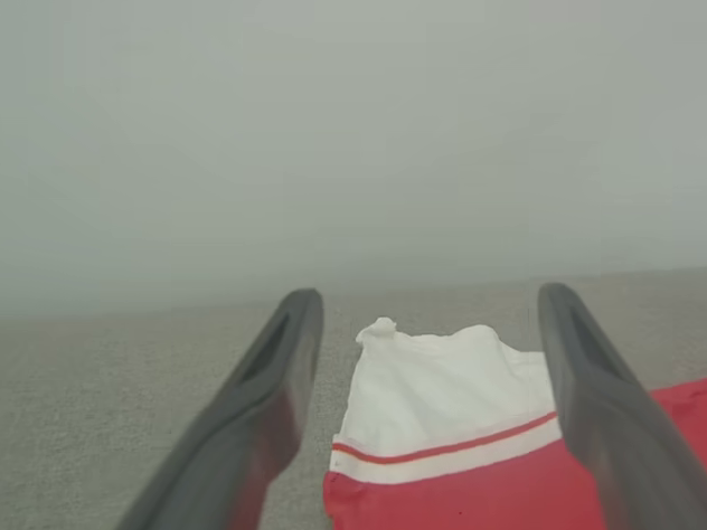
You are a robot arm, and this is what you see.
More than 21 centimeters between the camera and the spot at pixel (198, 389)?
yes
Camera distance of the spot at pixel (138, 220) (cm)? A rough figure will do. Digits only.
56
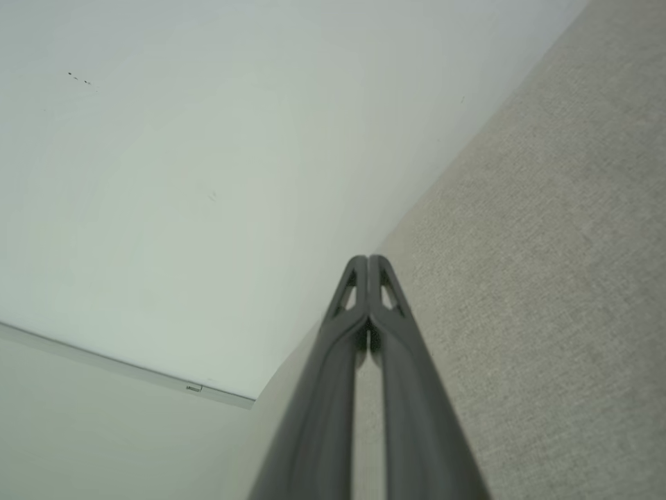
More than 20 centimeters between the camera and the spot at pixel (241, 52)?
yes
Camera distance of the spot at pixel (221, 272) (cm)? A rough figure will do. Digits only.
76
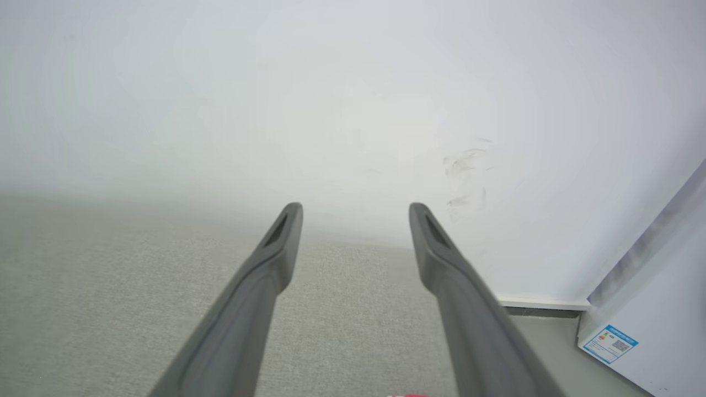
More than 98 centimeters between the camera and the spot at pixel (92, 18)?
no
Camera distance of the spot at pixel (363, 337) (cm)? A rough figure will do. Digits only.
31
